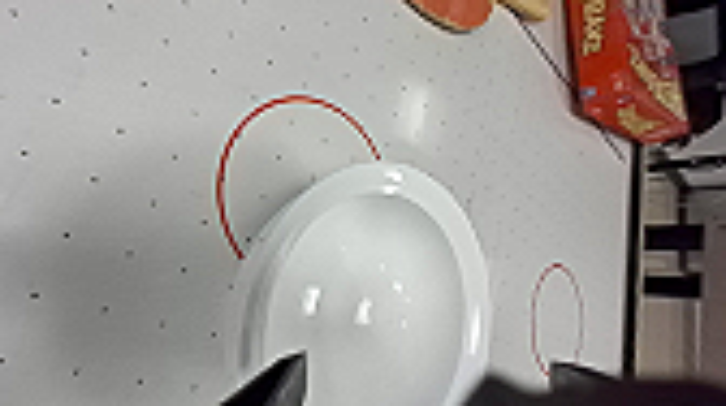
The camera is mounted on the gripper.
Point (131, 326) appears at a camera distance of 17.6 centimeters.
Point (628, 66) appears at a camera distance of 44.7 centimeters.
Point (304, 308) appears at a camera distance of 19.1 centimeters.
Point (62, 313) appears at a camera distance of 16.1 centimeters.
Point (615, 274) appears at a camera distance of 54.4 centimeters.
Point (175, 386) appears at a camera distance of 18.5 centimeters.
